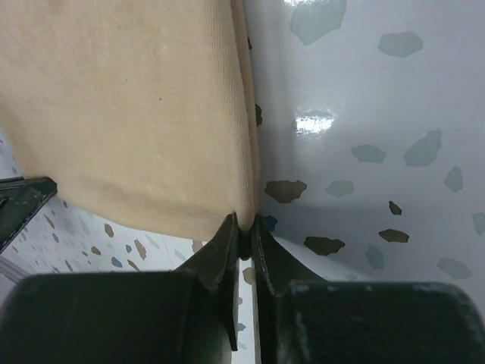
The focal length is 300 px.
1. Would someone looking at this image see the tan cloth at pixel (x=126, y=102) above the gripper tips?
Yes.
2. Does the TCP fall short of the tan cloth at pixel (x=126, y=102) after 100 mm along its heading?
no
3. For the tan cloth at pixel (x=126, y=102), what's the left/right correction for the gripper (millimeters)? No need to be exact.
Just about 62 mm to the left.
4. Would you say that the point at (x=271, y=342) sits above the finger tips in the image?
No.
